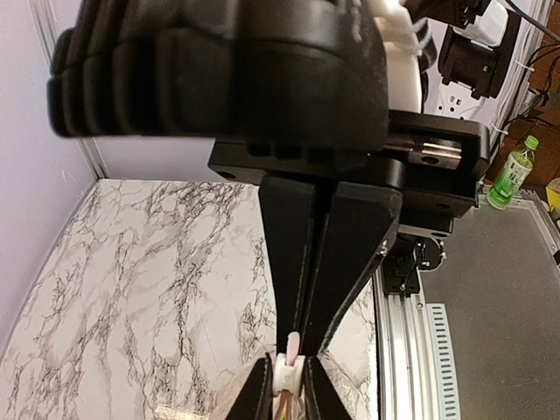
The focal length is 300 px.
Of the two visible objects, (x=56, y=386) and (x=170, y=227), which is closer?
(x=56, y=386)

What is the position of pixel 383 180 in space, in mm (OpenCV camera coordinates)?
(29, -10, 82)

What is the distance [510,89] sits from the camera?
1.507 feet

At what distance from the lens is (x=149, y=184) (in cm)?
69.3

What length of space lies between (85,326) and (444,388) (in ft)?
2.051

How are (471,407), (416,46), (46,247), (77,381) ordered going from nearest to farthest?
(416,46) → (471,407) → (77,381) → (46,247)

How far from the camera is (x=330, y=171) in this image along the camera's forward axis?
0.088 m

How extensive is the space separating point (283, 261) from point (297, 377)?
0.039 meters

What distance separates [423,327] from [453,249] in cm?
20.0

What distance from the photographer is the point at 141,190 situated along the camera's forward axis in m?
0.678

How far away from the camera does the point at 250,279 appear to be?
1.687 feet

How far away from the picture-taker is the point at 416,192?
0.095m

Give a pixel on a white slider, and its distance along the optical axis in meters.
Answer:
(286,371), 0.087 meters

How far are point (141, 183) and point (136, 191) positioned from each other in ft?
0.101

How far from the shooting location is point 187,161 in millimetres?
691

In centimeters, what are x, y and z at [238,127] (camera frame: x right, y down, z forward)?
(-0.5, -1.0, 3.3)

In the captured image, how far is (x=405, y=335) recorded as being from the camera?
0.435 meters

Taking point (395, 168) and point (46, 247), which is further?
point (46, 247)
